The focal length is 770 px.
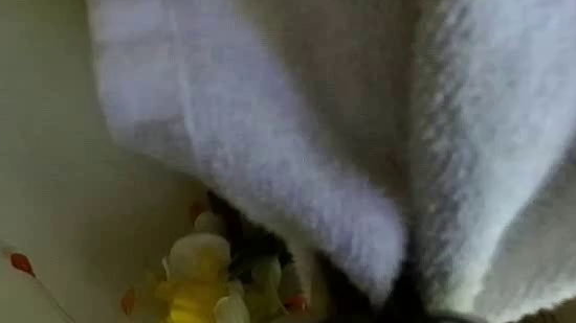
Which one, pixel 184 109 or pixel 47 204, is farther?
pixel 47 204

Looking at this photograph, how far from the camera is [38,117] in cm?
61.3

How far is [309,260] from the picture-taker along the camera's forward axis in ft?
0.485

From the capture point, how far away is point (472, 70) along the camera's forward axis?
0.129 m

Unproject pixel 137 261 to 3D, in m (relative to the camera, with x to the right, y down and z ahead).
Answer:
(-0.125, 0.083, 0.624)

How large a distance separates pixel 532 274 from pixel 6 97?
53.9cm

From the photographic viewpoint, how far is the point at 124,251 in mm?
623

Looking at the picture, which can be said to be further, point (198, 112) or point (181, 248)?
point (181, 248)

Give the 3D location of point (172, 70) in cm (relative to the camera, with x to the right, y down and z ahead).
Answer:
(-2.1, -1.6, 13.8)

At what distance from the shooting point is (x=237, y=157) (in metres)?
0.139

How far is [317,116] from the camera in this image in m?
0.141

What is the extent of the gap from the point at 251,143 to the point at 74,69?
1.705 feet

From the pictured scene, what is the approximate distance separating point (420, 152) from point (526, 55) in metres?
0.023

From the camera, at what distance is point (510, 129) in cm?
13.3

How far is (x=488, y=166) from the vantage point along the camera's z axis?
0.441 ft

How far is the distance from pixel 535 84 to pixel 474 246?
0.098ft

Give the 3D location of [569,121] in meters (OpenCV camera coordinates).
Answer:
(0.049, -0.007, 0.139)

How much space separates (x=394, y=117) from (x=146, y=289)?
487 mm

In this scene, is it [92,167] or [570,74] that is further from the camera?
[92,167]

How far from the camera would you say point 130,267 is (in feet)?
2.043

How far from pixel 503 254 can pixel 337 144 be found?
3.9 centimetres
